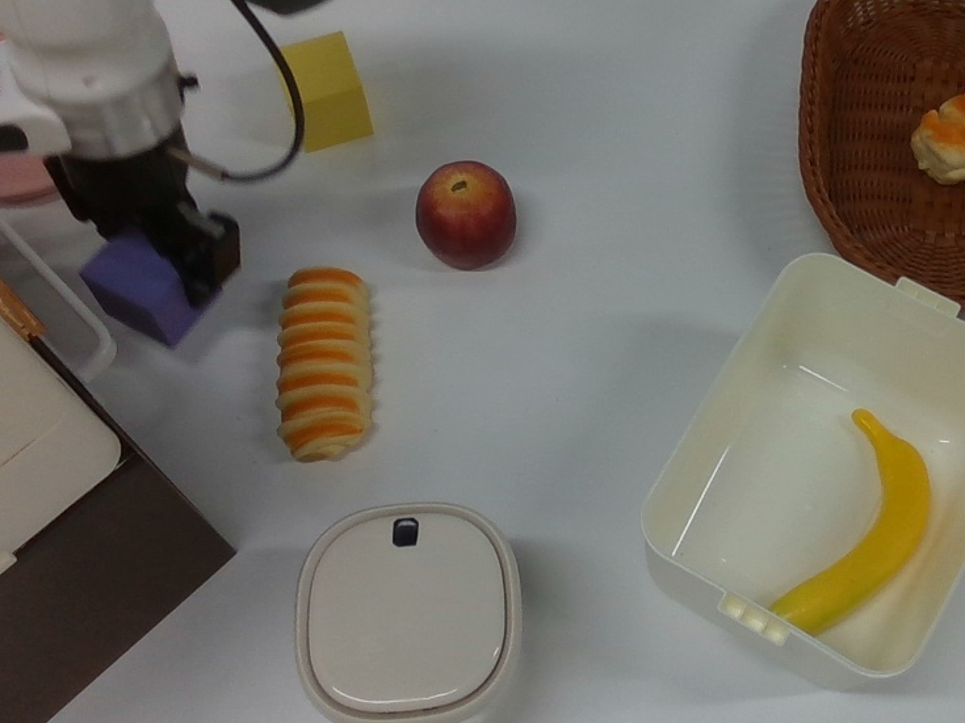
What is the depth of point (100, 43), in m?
0.617
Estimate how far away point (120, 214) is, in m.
0.787
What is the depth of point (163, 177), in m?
0.726
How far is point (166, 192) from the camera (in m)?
0.738
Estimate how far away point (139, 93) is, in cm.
65.8
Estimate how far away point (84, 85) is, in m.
0.637
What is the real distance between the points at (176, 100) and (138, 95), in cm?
3.7
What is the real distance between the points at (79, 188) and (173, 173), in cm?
5.7
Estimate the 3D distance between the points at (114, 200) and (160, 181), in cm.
3.0
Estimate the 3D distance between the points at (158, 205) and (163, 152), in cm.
3.7
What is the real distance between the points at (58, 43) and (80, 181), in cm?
12.8
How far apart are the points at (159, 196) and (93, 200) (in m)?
0.039
